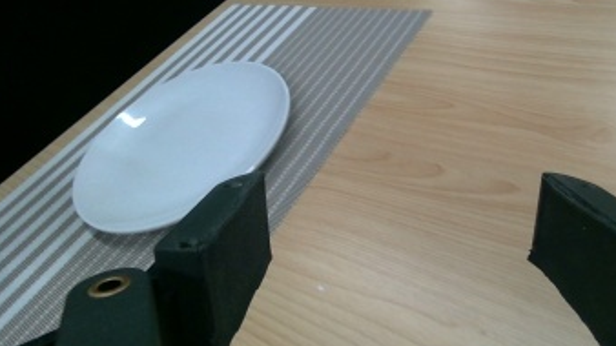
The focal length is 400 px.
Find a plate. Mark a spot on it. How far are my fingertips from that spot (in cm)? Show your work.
Where the fingertips would meet: pixel (400, 195), depth ~ 11.2 cm
Plate: pixel (194, 135), depth ~ 36.9 cm
Forward = object depth - fingertip depth = 36.9 - 11.2 = 25.7 cm
Right of the fingertips ~ -17.2 cm
Down from the fingertips ~ -4.1 cm
Distance = sqrt(forward**2 + right**2 + down**2) = sqrt(25.7**2 + (-17.2)**2 + (-4.1)**2) = 31.2 cm
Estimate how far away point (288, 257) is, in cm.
25.7
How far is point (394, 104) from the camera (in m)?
0.327
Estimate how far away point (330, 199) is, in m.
0.279
